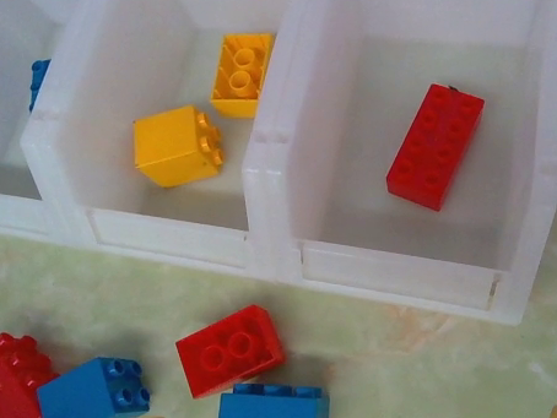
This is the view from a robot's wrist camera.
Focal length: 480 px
With the wrist camera held in place, toward which side should the yellow brick at (176, 142) be moved to centre it horizontally in the image?
=> Right
Horizontally in the image, is the yellow brick at (176, 142) on the left or the right of the blue brick at (281, 412)?
=> Left
On screen, is the yellow brick at (176, 142) positioned down or up compared with the blue brick at (281, 412)?
=> Up
Is the 2.9 cm opening of the gripper wide enough for the yellow brick at (176, 142)? Write 1 for yes and 0 for no.
=> 0
